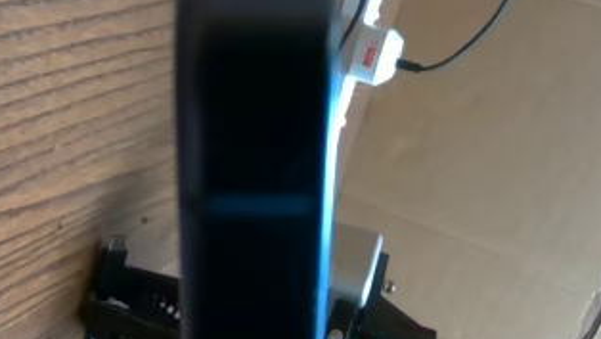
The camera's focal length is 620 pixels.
| Euclidean distance pixel 104,299 to pixel 67,328 (meters) | 0.02 |
| extra camera distance pixel 471,301 compared to pixel 20,83 (meters) | 0.84 |
| range to pixel 554,161 (meters) | 0.94 |
| pixel 391,228 observed depth (meters) | 1.03 |
| pixel 67,328 depth estimate (meters) | 0.27 |
| pixel 454,205 z distance from camera (meters) | 1.00 |
| range to pixel 104,299 (meters) | 0.28 |
